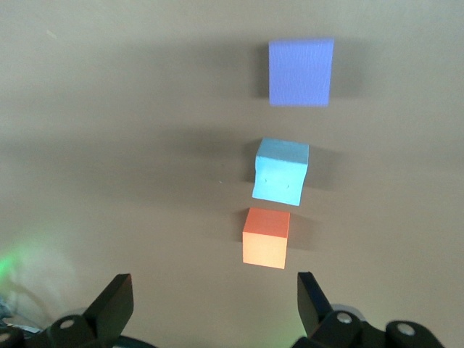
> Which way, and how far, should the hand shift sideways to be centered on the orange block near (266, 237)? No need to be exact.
6 cm right
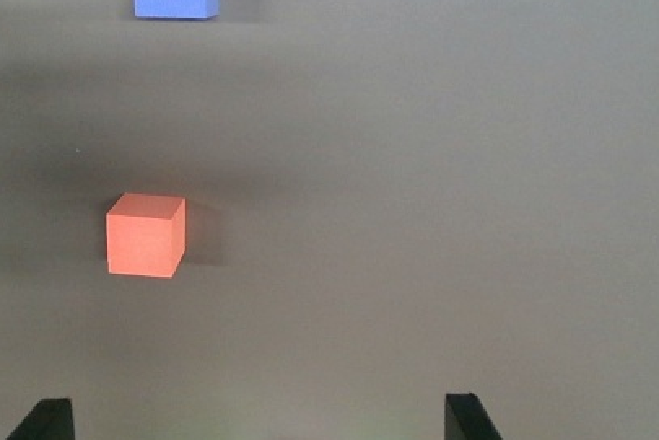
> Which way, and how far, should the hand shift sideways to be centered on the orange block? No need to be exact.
13 cm left
